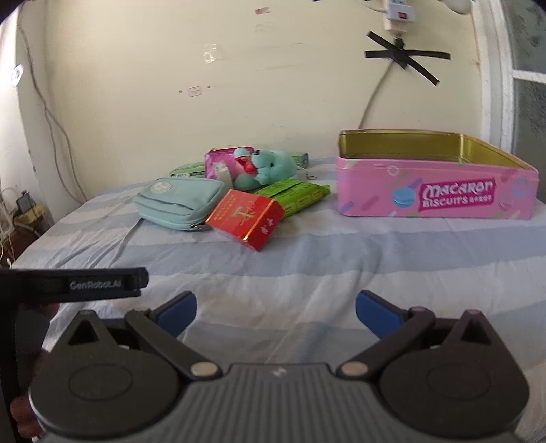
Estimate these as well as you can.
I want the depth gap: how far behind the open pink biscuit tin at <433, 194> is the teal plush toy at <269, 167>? 14.7 cm.
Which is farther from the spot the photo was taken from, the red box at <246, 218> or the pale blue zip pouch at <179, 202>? The pale blue zip pouch.
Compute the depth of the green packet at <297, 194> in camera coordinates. 32.7 cm.
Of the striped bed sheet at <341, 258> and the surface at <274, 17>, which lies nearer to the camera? The striped bed sheet at <341, 258>.
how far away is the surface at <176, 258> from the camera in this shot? 27.9 cm.
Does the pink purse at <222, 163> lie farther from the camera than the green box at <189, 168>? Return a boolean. False
